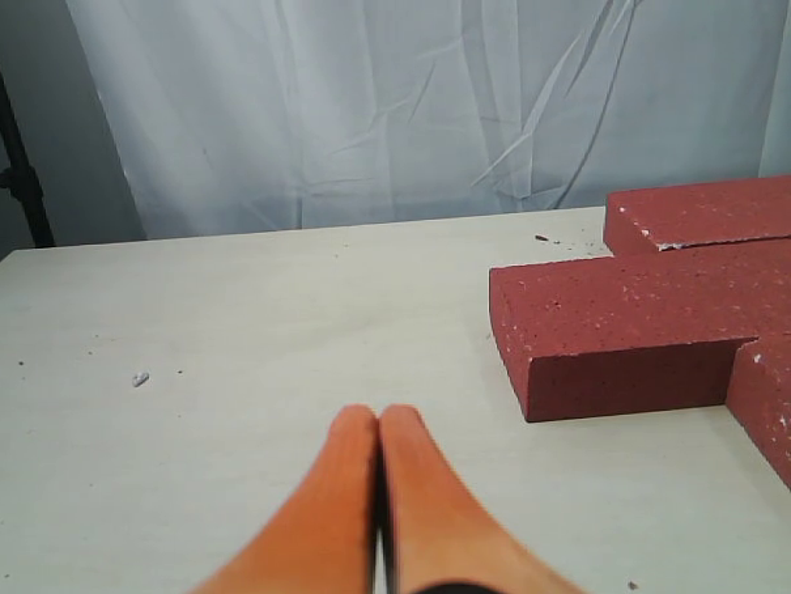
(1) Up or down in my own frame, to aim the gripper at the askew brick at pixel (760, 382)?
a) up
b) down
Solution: b
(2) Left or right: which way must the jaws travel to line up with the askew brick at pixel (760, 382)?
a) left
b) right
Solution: b
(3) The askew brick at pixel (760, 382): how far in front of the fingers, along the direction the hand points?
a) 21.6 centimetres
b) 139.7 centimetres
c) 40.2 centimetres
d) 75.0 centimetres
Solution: a
